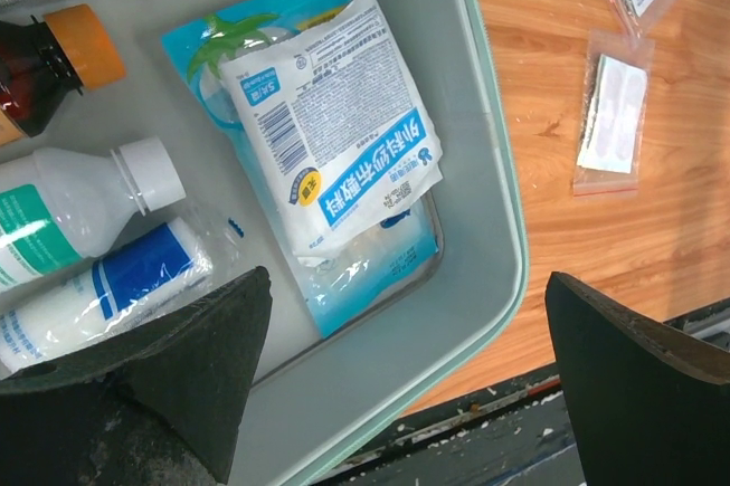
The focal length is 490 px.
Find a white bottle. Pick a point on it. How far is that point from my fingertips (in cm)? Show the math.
Where the fingertips would meet: at (407, 279), depth ≈ 14.9 cm
White bottle: at (32, 215), depth ≈ 16.7 cm
Ahead = object depth - fingertip depth = 16.7 - 14.9 = 1.8 cm
Right of the fingertips ≈ -13.1 cm
Down from the fingertips ≈ -2.0 cm
Straight-line distance = sqrt(ahead^2 + right^2 + down^2) = sqrt(1.8^2 + (-13.1)^2 + (-2.0)^2) = 13.4 cm
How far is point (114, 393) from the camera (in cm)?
7.0
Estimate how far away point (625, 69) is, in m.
0.396
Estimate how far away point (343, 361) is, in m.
0.266
